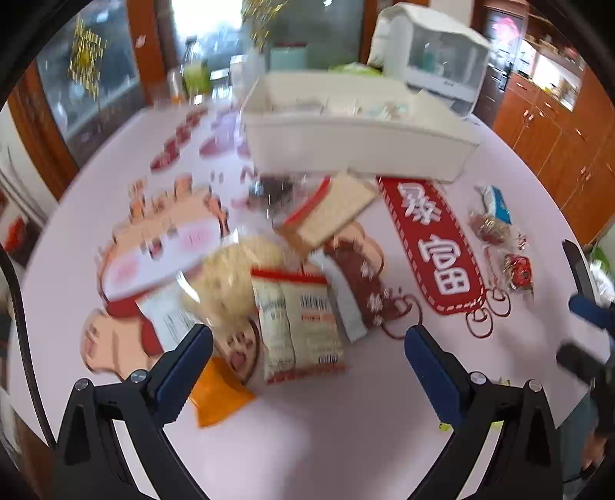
Find the distance between the crumbly yellow bag at (230, 284) and the camera. Tell me briefly.
Looks like 6.4 inches.
Between the crumbly yellow bag at (230, 284) and the white barcode packet at (299, 319), how far is it? Tell me briefly.
~2.2 inches
Estimate the distance from the camera to the spot at (297, 147). Tell me briefly.
Roughly 9.3 inches from the viewpoint.
